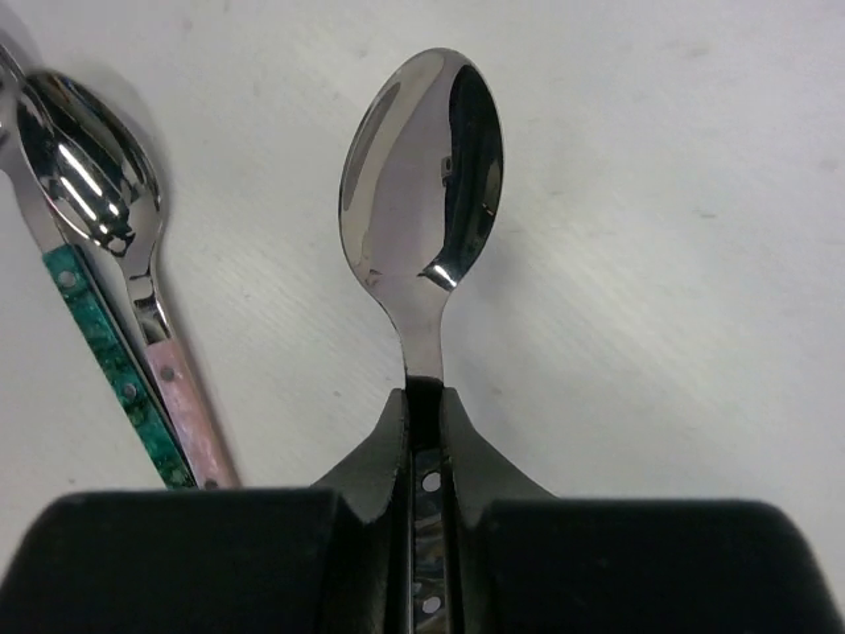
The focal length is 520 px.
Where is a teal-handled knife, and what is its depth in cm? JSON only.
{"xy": [62, 258], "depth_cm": 18.5}
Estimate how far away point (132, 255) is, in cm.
18.4
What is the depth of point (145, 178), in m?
0.17
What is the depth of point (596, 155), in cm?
17.6
